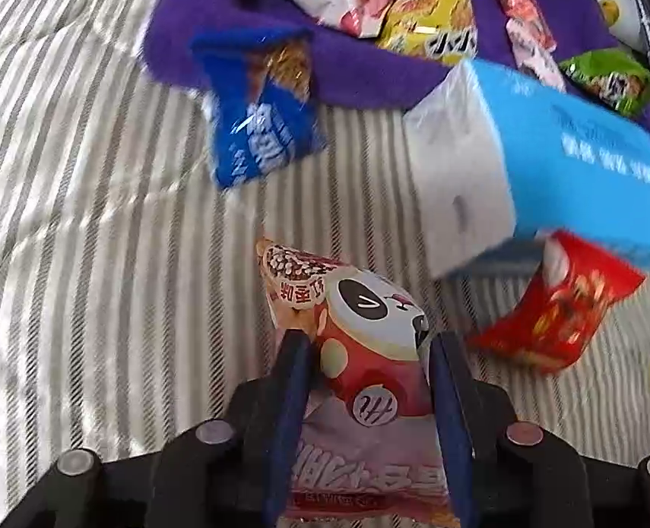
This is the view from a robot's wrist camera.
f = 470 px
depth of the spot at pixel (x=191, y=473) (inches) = 3
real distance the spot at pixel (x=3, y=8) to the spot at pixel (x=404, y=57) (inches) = 8
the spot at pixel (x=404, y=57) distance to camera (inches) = 8
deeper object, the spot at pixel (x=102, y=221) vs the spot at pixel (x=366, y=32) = spot at pixel (x=366, y=32)
